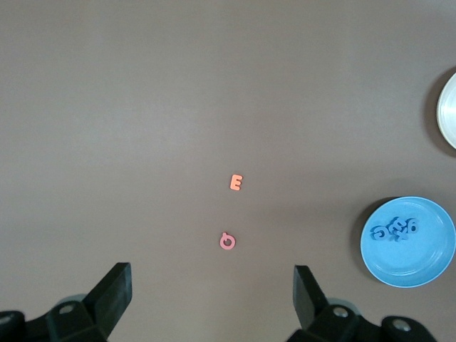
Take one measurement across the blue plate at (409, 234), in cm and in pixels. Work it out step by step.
Real size: about 19.6 cm
Edges: (408, 197), (408, 287)
Apparent size = 287 - 197 = 90 px
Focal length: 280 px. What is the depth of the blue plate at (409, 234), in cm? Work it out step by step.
Distance = focal length * real size / apparent size = 280 * 19.6 / 90 = 61.0 cm
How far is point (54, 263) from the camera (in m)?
0.625
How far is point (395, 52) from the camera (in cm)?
56.2
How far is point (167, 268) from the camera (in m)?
0.619
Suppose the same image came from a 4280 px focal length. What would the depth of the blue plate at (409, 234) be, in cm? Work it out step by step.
Distance = focal length * real size / apparent size = 4280 * 19.6 / 90 = 932.1 cm
